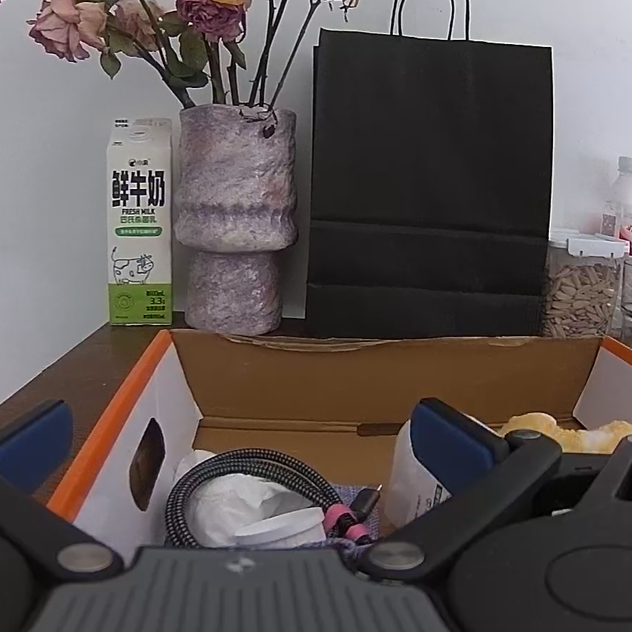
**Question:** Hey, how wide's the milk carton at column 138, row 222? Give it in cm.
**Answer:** 7.1 cm

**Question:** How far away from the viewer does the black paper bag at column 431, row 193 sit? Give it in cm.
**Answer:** 50.8 cm

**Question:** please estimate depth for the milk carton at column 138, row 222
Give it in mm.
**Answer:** 573 mm

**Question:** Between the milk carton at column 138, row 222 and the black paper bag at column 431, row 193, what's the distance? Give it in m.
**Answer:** 0.311 m

